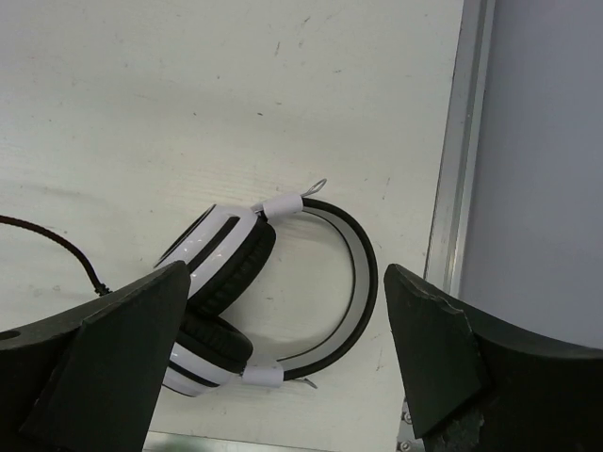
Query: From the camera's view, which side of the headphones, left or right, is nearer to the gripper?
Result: Right.
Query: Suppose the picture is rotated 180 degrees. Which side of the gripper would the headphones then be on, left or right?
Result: Right.
